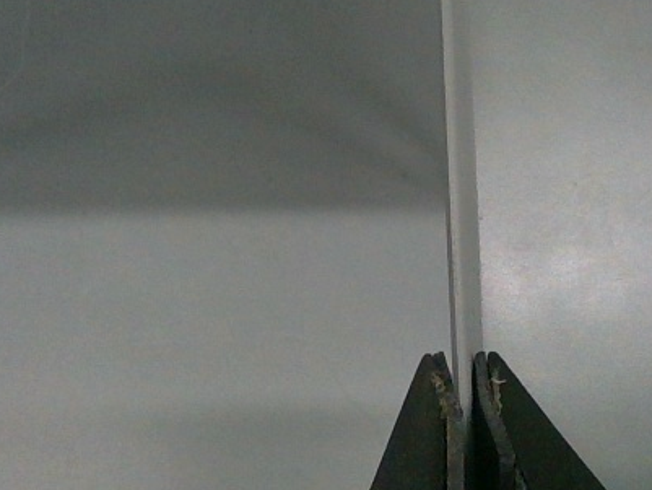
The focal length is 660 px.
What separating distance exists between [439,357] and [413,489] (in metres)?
0.024

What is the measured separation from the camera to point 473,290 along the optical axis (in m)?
0.107

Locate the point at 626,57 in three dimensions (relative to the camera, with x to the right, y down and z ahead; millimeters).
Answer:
(58, -37, 122)

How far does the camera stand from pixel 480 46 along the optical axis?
11.6 centimetres

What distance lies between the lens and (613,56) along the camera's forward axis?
12.1 cm

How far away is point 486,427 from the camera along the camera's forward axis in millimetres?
82

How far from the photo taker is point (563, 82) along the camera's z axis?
0.117 meters

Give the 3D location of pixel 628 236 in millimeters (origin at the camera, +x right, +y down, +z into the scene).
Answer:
(54, -1, 112)

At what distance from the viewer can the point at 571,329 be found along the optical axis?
10.4 cm

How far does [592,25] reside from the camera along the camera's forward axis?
0.123 metres

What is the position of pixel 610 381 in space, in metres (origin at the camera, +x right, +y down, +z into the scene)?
(0.047, 0.023, 0.105)

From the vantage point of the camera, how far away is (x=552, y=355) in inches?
4.05

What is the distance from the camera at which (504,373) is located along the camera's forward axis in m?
0.089

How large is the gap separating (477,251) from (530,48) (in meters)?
0.041

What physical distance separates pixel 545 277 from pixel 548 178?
1.8 cm
